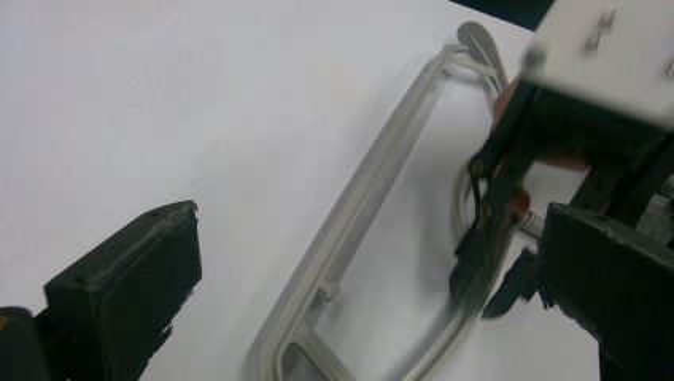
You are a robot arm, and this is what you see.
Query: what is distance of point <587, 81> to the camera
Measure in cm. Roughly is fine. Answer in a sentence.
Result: Along the camera's viewing axis, point <587, 81> is 14 cm out.
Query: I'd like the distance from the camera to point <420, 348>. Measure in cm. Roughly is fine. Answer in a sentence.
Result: The depth at point <420, 348> is 18 cm.
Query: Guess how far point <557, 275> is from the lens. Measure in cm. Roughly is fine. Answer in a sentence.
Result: The estimated depth of point <557, 275> from the camera is 8 cm.
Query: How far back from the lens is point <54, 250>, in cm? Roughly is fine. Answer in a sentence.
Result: Point <54, 250> has a depth from the camera of 18 cm.
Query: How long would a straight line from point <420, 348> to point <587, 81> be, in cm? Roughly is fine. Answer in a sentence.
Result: The 3D distance between point <420, 348> and point <587, 81> comes to 15 cm.
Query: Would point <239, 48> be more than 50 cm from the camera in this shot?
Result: nope
